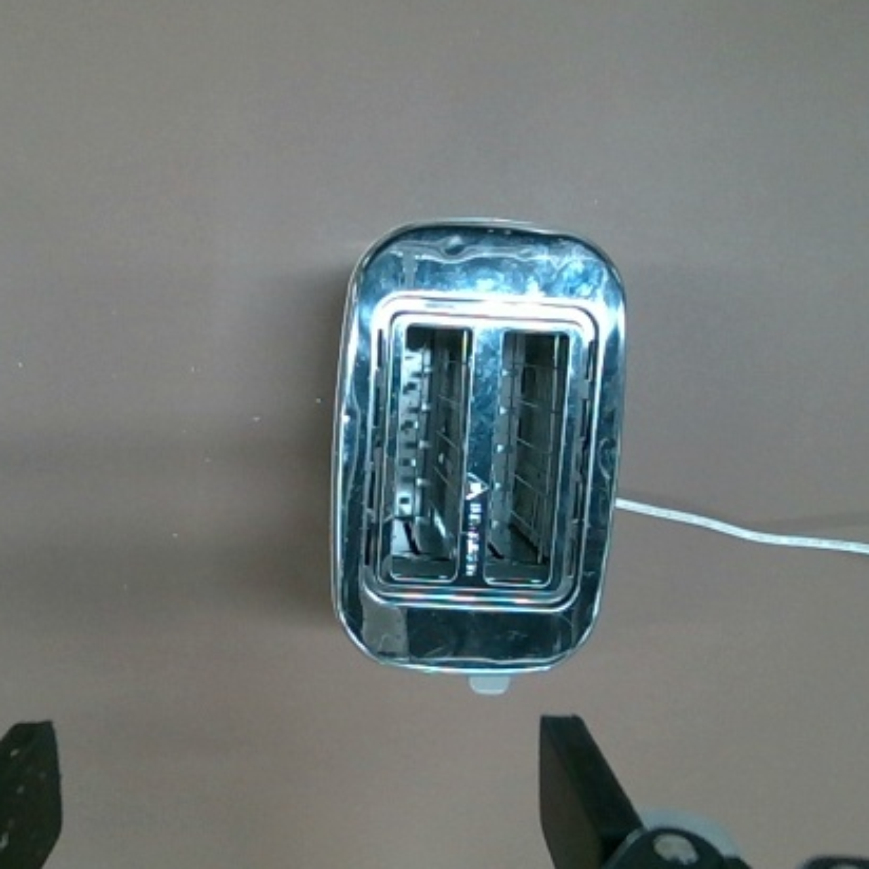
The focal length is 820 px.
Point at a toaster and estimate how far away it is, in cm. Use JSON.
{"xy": [486, 475], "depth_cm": 44.9}
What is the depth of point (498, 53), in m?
0.598
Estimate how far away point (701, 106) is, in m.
0.603
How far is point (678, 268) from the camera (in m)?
0.616
